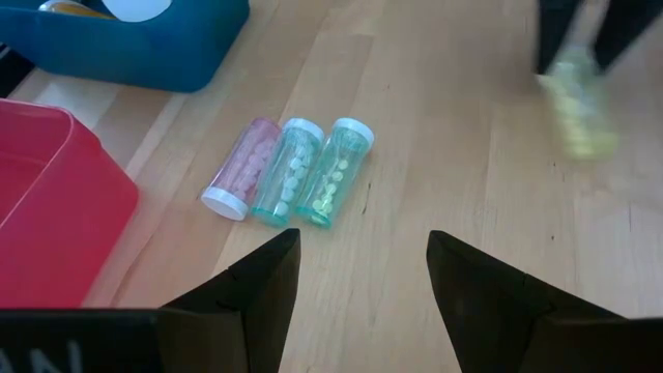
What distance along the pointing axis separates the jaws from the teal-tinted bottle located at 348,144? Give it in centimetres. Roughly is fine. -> Close to 10 cm.
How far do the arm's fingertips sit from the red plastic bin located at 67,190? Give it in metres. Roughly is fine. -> I'd put it at 0.15 m.
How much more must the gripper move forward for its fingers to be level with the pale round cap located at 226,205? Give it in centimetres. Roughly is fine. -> 8 cm or so.
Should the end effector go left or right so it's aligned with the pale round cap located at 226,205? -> From what I can see, left.
